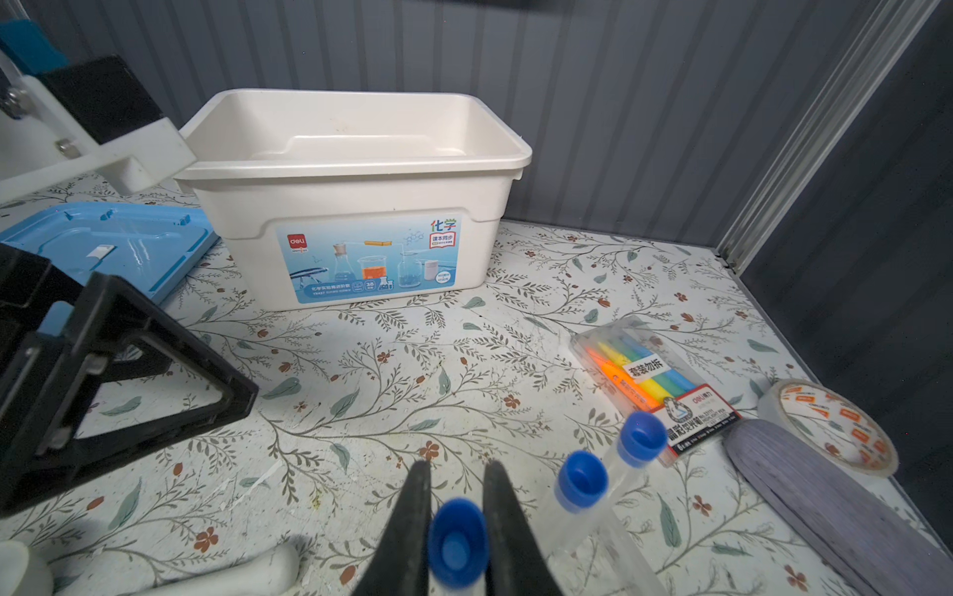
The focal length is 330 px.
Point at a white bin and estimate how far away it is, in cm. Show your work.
Pixel: (375, 179)
Opposite edges: (198, 198), (505, 205)
Apparent span = sqrt((505 - 198)^2 + (205 - 198)^2) = 307 px
Physical span ≈ 27.7 cm
Depth = focal length * physical span / apparent span = 330 * 27.7 / 307 = 29.8 cm
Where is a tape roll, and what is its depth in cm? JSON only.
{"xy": [802, 406], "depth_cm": 34.5}
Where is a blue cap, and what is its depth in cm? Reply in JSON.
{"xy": [458, 543], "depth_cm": 7.2}
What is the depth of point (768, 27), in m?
0.421
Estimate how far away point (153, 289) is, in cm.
38.8
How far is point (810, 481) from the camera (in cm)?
25.3
